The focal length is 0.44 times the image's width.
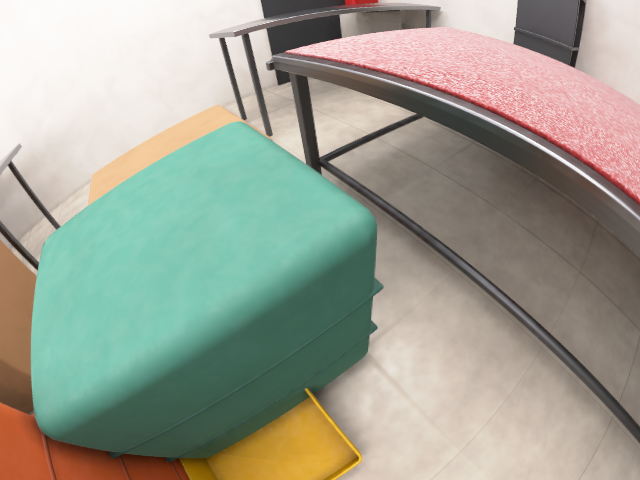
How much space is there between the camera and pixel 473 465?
2.329 feet

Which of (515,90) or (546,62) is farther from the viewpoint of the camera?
(546,62)

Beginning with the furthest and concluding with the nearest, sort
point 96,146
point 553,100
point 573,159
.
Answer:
1. point 96,146
2. point 553,100
3. point 573,159

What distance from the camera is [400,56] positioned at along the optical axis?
36.37 inches

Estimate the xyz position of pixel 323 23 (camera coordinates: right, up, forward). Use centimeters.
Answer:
(4.8, 296.9, 308.2)

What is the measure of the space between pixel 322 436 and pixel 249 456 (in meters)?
0.30

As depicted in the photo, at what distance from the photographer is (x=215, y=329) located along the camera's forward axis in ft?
1.32

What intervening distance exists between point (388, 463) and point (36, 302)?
1.22m

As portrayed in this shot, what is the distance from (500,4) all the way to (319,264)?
3486 millimetres

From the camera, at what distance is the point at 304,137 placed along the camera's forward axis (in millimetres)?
1528

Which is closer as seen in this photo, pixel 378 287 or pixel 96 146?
pixel 378 287

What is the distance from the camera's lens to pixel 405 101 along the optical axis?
75.3 cm

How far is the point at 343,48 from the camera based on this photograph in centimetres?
108.5

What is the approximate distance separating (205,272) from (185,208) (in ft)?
0.66

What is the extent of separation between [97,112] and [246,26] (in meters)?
1.95

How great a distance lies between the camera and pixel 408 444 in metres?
0.82

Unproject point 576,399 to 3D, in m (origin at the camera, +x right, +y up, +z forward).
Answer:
(1.143, -0.711, 0.738)

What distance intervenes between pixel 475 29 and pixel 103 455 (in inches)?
166.39

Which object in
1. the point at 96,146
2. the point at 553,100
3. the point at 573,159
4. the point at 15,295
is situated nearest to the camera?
the point at 573,159

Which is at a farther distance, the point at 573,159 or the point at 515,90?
the point at 515,90

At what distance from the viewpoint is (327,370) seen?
0.85 m

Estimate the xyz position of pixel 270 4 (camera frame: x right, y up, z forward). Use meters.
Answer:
(-0.599, 2.850, 2.547)

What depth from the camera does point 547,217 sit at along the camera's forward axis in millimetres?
1414
